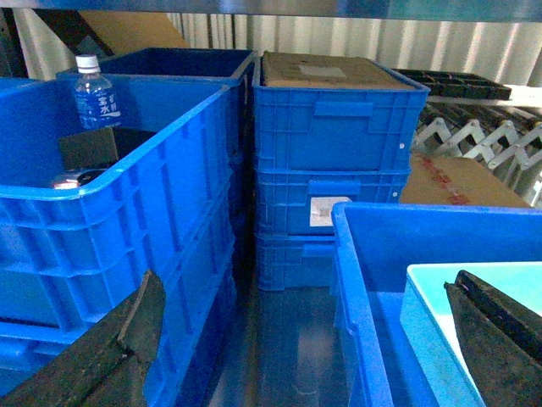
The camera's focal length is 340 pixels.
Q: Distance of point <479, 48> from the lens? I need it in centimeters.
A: Its depth is about 152 cm.
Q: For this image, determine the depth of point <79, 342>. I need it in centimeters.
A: It's 7 cm away.
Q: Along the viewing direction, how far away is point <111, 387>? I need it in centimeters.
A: It's 7 cm away.
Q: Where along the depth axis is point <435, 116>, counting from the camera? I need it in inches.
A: Maybe 43 in.
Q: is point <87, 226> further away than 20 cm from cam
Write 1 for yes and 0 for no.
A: 1
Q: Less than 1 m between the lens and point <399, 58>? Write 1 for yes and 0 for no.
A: 0
